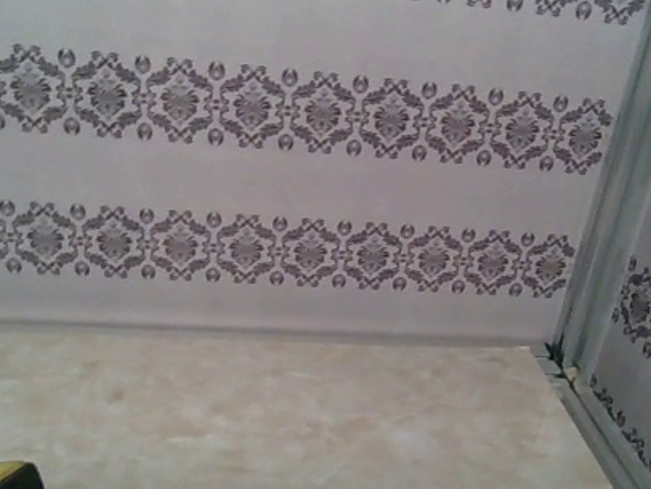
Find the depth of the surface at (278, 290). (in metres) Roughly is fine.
roughly 0.61 metres
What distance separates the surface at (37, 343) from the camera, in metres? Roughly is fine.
roughly 0.55 metres
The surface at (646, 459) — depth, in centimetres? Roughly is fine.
roughly 53 centimetres
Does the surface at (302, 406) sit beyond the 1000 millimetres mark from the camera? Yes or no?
no
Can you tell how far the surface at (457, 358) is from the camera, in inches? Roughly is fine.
roughly 23 inches
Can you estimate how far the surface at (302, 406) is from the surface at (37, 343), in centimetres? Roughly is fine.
roughly 24 centimetres
